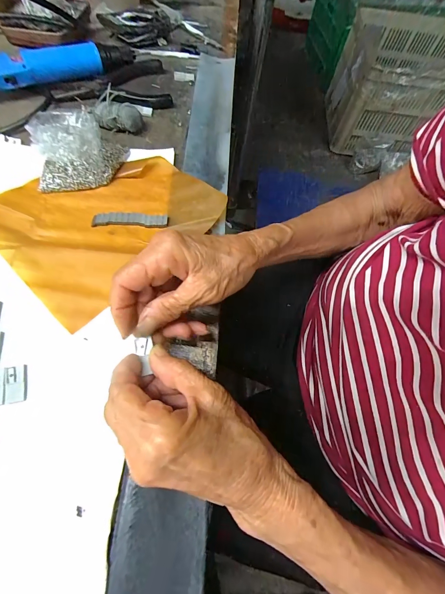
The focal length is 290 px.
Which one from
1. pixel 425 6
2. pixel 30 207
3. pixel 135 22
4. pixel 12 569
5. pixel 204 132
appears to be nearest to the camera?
pixel 12 569

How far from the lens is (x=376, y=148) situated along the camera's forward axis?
1.320 m

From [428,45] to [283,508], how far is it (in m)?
2.029

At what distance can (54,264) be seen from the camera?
10.09 inches

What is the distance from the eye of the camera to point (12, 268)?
0.250m

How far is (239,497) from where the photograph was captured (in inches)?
6.09

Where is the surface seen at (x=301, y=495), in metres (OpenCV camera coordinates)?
(0.044, 0.111, 0.161)

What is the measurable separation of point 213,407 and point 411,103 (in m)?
1.502

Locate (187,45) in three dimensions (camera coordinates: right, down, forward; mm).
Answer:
(-56, -402, 461)

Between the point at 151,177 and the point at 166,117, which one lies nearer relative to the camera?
the point at 151,177

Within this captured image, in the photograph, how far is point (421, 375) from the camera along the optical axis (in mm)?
197

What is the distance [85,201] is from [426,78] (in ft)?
4.537

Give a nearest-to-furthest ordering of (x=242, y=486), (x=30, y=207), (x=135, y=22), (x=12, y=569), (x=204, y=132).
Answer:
(x=242, y=486) < (x=12, y=569) < (x=30, y=207) < (x=204, y=132) < (x=135, y=22)

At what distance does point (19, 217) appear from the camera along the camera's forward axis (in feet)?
0.942

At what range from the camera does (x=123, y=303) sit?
0.638ft

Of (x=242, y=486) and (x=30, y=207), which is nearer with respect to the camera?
(x=242, y=486)

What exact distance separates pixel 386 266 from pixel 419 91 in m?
1.316

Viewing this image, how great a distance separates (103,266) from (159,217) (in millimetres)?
77

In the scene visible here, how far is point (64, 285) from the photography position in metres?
0.250

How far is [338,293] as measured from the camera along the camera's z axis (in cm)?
27.4

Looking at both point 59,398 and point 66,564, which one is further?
point 59,398

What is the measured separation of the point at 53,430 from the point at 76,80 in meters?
0.432

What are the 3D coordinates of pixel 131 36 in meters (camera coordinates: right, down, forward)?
(-0.140, -0.401, 0.443)
